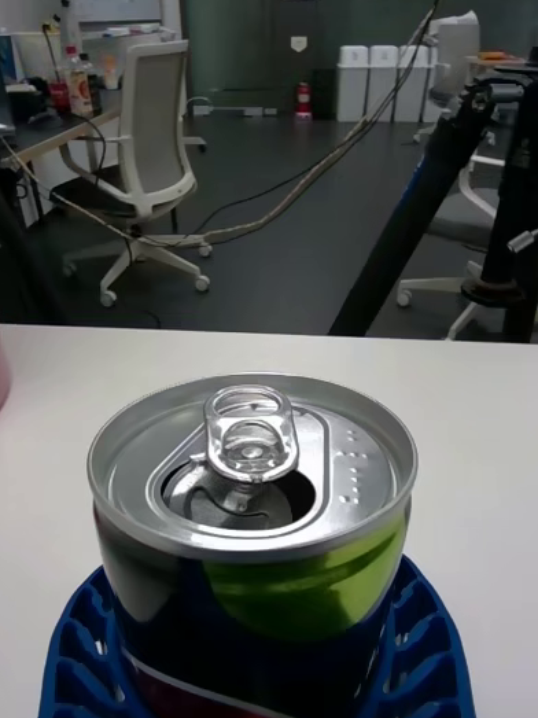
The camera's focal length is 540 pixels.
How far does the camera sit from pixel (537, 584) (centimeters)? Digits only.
18.5
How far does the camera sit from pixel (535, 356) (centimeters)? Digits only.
31.3
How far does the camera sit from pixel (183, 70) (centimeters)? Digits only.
213.9
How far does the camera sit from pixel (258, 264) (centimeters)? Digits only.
262.9
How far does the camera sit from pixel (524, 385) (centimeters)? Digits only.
28.7
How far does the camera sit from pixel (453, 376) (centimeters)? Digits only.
29.5
